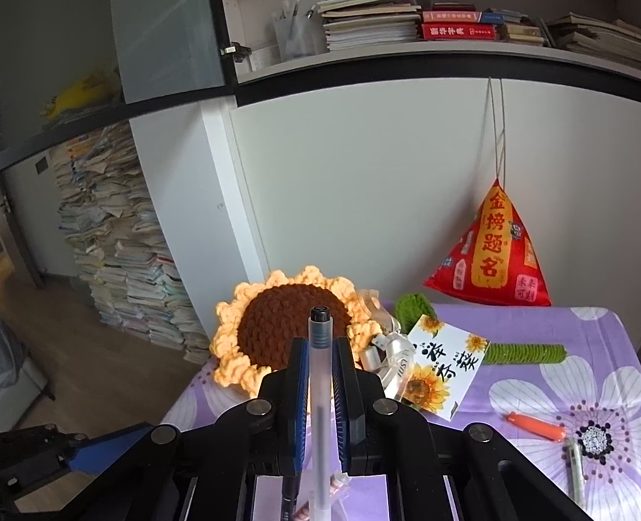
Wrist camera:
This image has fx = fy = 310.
Camera distance of the spot at pixel (393, 24)? (in centimetres)
Looks like 44.5 centimetres.
How far apart are the spot at pixel (317, 60) and the spot at pixel (545, 274) in real space, point to point? (in centimetres)
Just about 62.1 centimetres.
How much distance separates the camera from the spot at pixel (514, 416)? (in centimetres)
Around 23.5 centimetres.
At what distance from the camera does the spot at pixel (261, 235) appear? (in centimetres)
Its depth is about 71.1 centimetres.
What is the distance between the camera and the spot at pixel (378, 123)? (in centimetres)
About 50.6 centimetres.
In terms of depth, which comes first from the camera: the spot at pixel (545, 274) or the spot at pixel (133, 285)?
The spot at pixel (545, 274) is nearer the lens.
